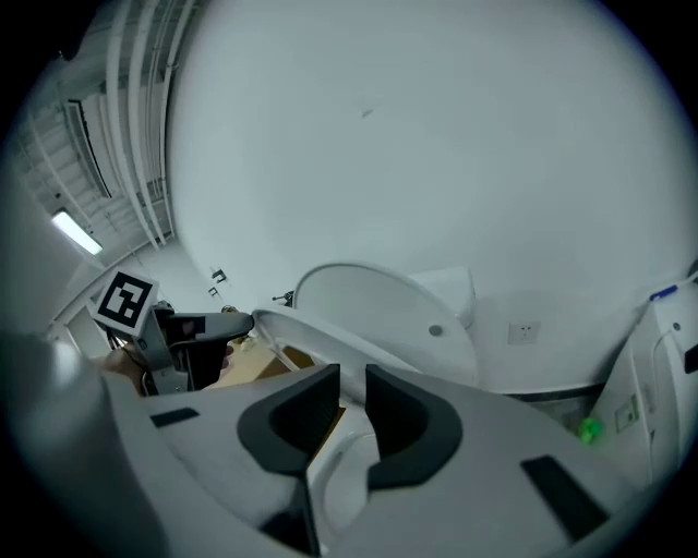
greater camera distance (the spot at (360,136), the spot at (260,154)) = spot at (260,154)
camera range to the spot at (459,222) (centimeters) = 28
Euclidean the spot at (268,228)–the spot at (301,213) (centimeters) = 21
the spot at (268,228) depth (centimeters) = 59
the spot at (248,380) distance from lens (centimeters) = 37
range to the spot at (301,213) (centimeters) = 47
